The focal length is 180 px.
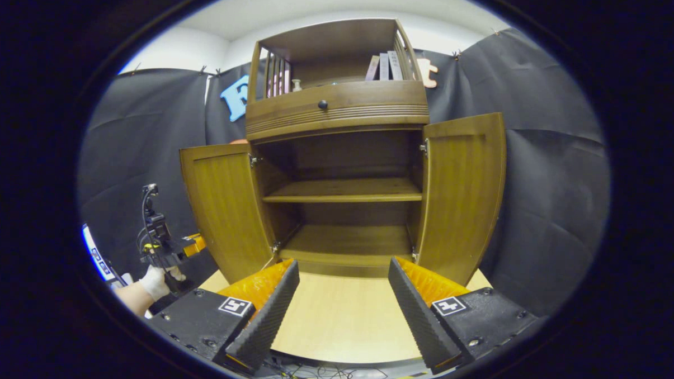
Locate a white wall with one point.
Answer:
(168, 48)

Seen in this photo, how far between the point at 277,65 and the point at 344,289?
3.736ft

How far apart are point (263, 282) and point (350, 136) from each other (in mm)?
798

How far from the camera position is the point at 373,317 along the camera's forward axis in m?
0.407

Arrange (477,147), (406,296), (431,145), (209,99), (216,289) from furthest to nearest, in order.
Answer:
(209,99) → (216,289) → (431,145) → (477,147) → (406,296)

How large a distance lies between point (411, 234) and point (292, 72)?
1101 mm

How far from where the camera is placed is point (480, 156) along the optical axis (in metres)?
0.203

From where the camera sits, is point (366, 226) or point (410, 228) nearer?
point (410, 228)

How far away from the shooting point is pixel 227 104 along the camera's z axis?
0.872 metres

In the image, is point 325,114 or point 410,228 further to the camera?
point 410,228

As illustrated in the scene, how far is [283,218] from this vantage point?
753mm

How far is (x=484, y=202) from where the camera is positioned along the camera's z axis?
0.662 ft

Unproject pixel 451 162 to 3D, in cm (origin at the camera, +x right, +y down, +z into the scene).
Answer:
(23.0, -6.3, 30.2)

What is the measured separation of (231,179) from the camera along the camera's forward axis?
1.478 feet

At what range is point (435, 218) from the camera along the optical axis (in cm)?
40.0

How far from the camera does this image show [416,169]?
1.851 feet

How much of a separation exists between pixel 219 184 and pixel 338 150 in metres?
0.571

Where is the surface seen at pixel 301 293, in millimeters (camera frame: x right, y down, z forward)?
(-134, 436, 547)

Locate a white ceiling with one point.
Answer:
(319, 1)
